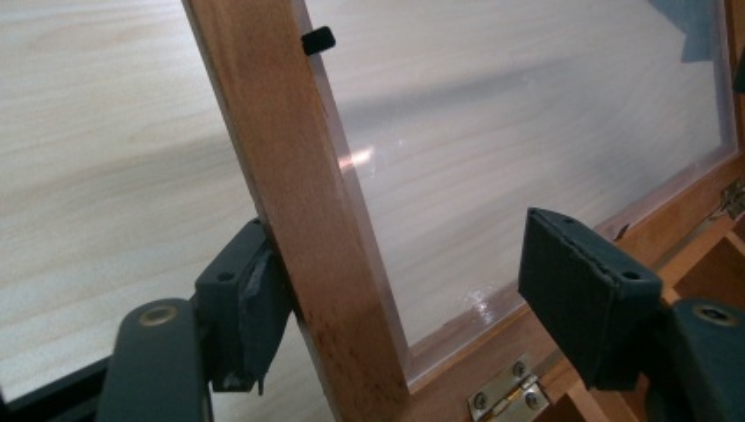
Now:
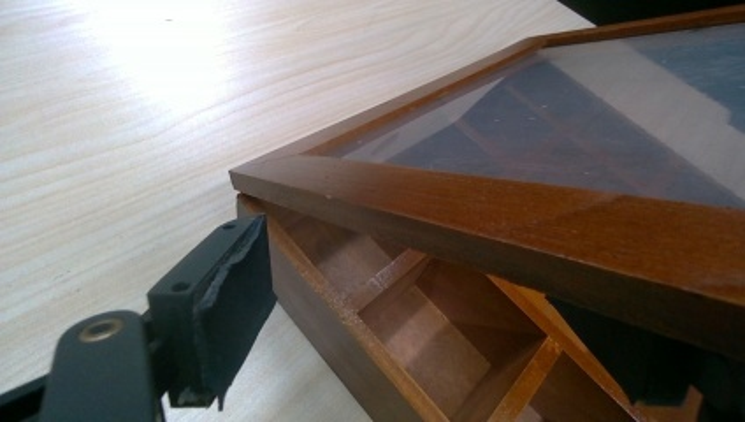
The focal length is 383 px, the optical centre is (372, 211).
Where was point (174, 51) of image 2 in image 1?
hidden
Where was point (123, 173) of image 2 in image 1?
hidden
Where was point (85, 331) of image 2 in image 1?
on the gripper
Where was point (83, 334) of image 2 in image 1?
on the gripper
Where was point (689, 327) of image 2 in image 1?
on the gripper
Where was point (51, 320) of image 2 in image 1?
out of view
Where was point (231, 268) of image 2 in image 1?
on the gripper
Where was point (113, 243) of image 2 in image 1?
out of view
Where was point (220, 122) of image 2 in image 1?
hidden
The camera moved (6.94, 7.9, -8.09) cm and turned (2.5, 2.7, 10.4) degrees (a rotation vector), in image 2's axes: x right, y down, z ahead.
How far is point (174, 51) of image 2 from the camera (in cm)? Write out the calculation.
In image 1: hidden, so can't triangulate
Estimated depth ≈ 27.5 cm
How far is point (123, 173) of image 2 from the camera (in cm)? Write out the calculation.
In image 1: hidden, so can't triangulate
Estimated depth ≈ 20.9 cm
